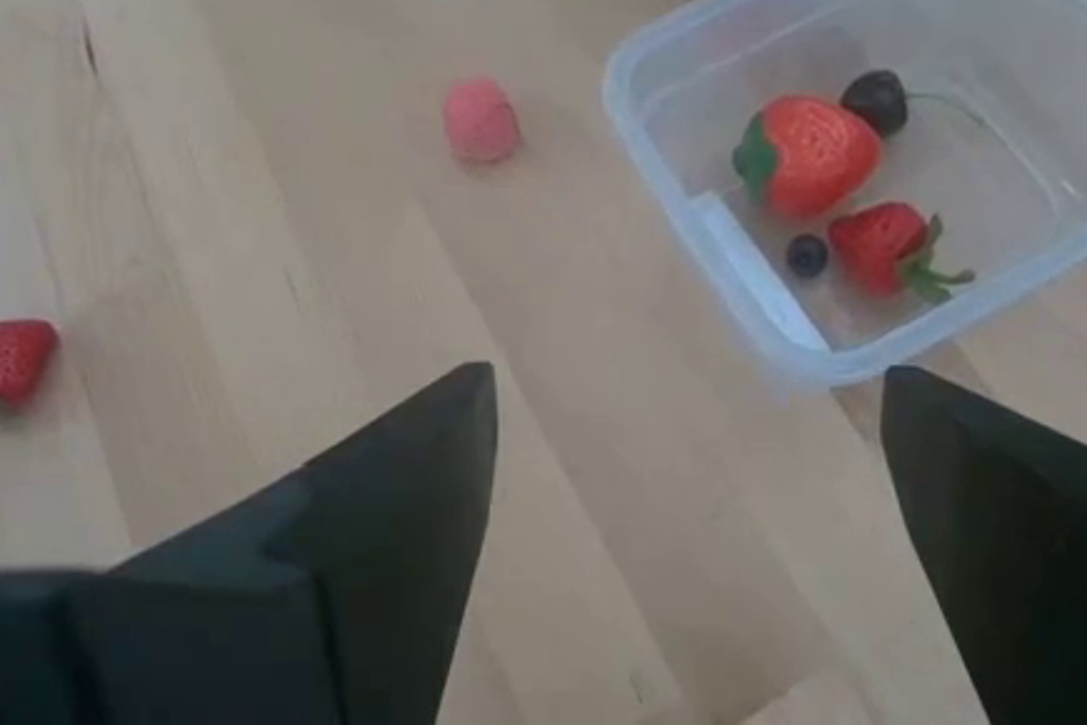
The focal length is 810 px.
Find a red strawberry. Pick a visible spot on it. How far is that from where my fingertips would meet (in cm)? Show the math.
Where the fingertips would meet: at (706, 412), depth ≈ 10.9 cm
Red strawberry: at (805, 158), depth ≈ 28.2 cm
Forward = object depth - fingertip depth = 28.2 - 10.9 = 17.3 cm
Right of the fingertips ≈ 5.1 cm
Down from the fingertips ≈ -5.9 cm
Total distance = √(forward² + right² + down²) = √(17.3² + 5.1² + (-5.9)²) = 19.0 cm
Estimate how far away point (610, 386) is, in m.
0.293
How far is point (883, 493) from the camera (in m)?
0.273
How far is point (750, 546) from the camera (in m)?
0.269
